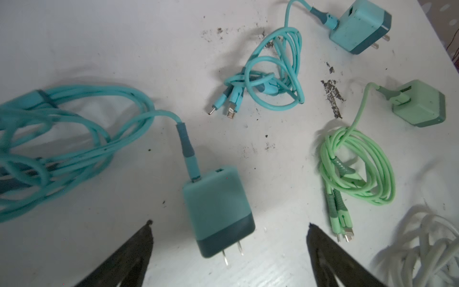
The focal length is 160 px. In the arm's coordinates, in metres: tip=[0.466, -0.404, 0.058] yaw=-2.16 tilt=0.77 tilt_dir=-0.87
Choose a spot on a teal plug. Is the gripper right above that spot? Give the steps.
Teal plug: pixel (218, 211)
Spot straight below the gripper: (224, 227)
Gap right in the picture ≈ -0.004 m
Gap up in the picture ≈ 0.009 m
Picture right, in the arm's axes = (cos(yaw), sin(yaw)) = (cos(-2.16), sin(-2.16)) = (-0.556, -0.831)
Picture up, in the arm's axes = (-sin(yaw), cos(yaw)) = (0.831, -0.556)
Move = gap right × picture right + gap up × picture up = -0.004 × (-0.556, -0.831) + 0.009 × (0.831, -0.556) = (0.010, -0.002) m
Goal = tip + move = (0.466, -0.404) + (0.010, -0.002) = (0.476, -0.406) m
Distance to move = √(0.010² + (-0.002)²) = 0.010 m
Lined up (within 0.02 m)? 0.010 < 0.02, so yes
